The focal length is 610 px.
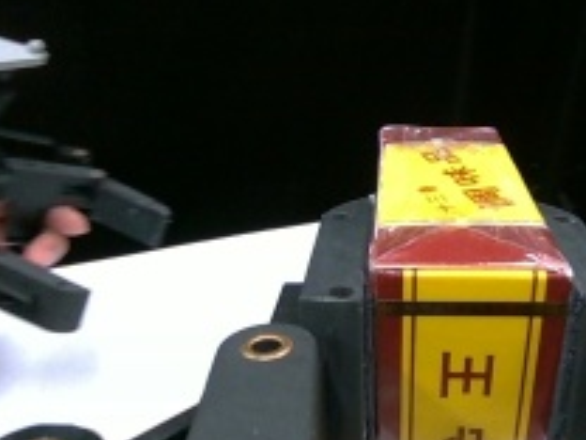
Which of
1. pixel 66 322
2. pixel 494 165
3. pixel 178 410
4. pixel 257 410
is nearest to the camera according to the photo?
pixel 257 410

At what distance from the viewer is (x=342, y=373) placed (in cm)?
8.4

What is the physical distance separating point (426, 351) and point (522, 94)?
1.447 metres

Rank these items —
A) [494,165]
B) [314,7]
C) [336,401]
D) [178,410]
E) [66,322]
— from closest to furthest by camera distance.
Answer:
1. [336,401]
2. [494,165]
3. [66,322]
4. [178,410]
5. [314,7]

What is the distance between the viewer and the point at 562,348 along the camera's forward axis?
0.269ft

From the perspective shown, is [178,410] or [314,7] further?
[314,7]

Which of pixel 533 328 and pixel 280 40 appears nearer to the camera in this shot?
pixel 533 328

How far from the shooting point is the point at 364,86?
4.134 feet

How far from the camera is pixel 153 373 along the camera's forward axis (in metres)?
0.383

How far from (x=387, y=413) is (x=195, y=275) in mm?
402

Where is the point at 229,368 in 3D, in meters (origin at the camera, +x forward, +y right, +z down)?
(0.073, -0.007, 0.017)

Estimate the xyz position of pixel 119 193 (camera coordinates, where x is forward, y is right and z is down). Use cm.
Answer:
(35.3, -9.2, -1.4)

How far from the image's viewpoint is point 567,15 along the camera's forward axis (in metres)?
1.288

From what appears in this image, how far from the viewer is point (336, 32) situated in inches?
46.87

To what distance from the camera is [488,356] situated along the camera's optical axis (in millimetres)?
84

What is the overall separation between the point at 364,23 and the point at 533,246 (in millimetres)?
1190

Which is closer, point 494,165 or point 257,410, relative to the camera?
point 257,410

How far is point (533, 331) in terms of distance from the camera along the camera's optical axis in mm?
82

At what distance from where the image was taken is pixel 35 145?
352mm

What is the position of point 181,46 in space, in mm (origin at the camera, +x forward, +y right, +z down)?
(1094, -184, -296)

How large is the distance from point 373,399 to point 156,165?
1111 millimetres

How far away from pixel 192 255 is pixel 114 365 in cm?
13.3

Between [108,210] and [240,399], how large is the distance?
30.5 centimetres
